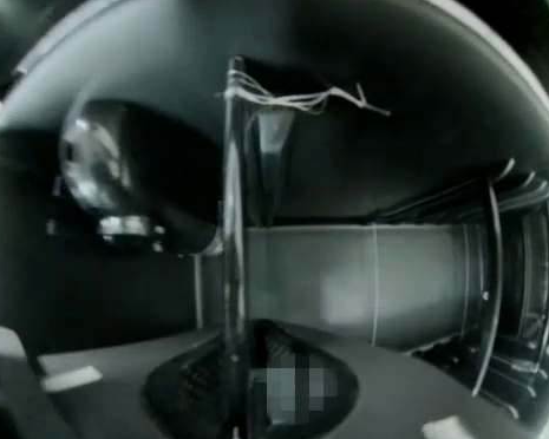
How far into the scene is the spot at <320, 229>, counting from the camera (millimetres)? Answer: Its depth is about 330mm.
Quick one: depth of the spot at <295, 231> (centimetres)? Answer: The spot at <295, 231> sits about 32.8cm away.
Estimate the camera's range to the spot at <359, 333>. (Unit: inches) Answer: Around 11.6in.
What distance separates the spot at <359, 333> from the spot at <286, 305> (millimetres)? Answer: Looks like 161mm.
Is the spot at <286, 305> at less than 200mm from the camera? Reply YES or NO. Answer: NO
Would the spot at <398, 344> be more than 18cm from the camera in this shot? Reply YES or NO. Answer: YES
